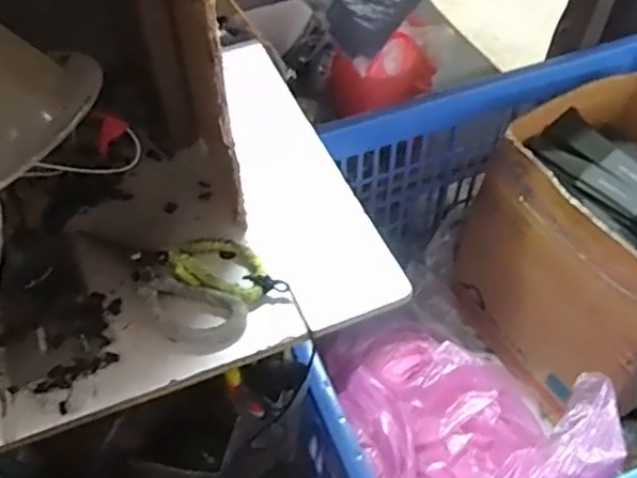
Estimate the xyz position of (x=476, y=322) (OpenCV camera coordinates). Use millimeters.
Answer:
(312, 165, 1252)

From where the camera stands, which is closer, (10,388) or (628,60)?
(10,388)

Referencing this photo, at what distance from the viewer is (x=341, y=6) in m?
0.736

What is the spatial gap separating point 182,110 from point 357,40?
247mm

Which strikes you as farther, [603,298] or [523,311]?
[523,311]

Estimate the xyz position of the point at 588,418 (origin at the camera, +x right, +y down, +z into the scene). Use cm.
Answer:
(33.4, 22.2, 78.1)

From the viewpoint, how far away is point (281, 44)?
4.192 feet

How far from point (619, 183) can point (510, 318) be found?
301mm

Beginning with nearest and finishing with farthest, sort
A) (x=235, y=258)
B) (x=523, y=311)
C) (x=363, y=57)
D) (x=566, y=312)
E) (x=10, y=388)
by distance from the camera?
(x=10, y=388), (x=235, y=258), (x=363, y=57), (x=566, y=312), (x=523, y=311)

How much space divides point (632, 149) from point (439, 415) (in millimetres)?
560

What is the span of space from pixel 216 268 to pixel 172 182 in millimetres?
121

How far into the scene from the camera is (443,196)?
1.183m

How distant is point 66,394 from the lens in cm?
48.4

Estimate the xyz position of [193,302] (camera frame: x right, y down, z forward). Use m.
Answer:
(-0.105, 0.053, 0.532)

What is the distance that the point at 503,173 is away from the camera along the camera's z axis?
1002 mm

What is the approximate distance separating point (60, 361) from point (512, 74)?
2.797 ft

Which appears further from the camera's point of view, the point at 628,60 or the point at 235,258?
the point at 628,60

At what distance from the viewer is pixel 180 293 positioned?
53.5 centimetres

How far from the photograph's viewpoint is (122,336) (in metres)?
0.519

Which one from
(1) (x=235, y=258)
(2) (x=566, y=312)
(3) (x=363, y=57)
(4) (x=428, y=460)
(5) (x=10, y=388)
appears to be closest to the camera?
(5) (x=10, y=388)

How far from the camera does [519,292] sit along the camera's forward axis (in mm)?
1058

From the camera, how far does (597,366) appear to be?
954mm
